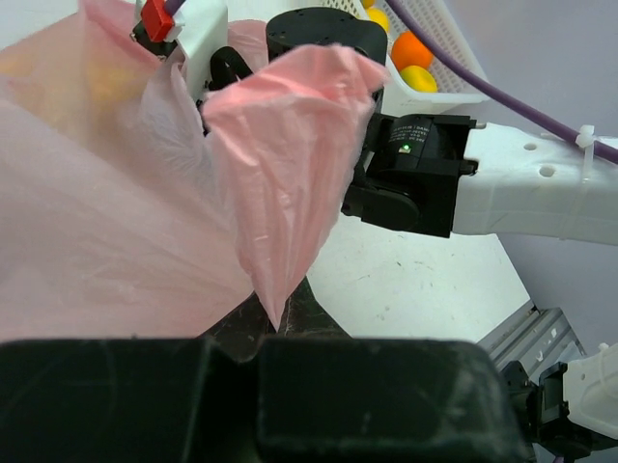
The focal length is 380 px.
how far away is the white basket at pixel (435, 96) from the camera in this shot
[centimetres]

55.1

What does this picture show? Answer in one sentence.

It shows a pink plastic bag at a robot's dark gripper, with white and black robot arm parts over a white table.

What's the camera depth reading for the spot at pixel (267, 18) (centimetres)?

59.0

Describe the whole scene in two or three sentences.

A thin pink plastic bag is bunched up in front of the camera, with dark gripper jaws at the bottom of the view. White and black robot arm parts with a purple cable reach in over a white table. A white basket holding orange and yellow round items sits at the top.

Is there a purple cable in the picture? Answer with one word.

Yes

